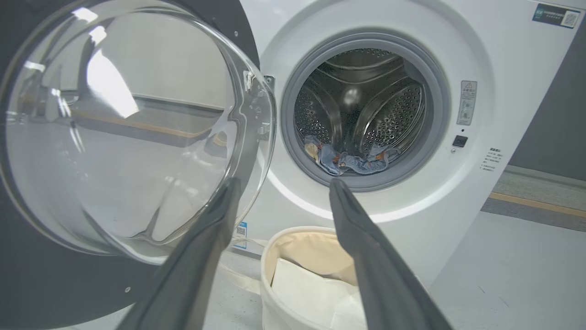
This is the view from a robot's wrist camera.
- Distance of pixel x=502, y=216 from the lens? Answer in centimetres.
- 107.4 cm
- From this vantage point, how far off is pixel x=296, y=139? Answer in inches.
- 21.2 in
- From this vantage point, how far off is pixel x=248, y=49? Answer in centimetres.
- 40.5 cm
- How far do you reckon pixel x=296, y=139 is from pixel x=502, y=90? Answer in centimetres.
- 40.0 cm
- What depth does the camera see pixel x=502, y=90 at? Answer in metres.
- 0.383 m
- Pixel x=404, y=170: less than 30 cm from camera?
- no
